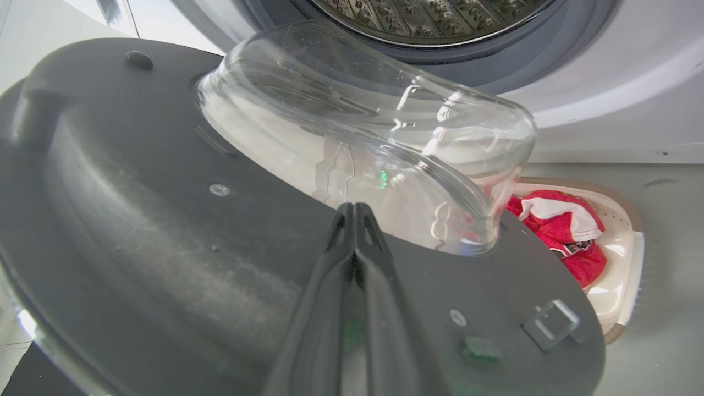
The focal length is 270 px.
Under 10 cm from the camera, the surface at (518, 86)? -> no
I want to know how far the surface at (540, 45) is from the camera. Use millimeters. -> About 262 mm from the camera.
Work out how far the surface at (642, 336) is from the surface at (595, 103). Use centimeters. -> Estimated: 39.5 cm.
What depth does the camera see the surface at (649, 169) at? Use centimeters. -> Roughly 43.0 cm from the viewpoint.
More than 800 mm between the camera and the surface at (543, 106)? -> no
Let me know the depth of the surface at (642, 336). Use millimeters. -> It's about 400 mm away.
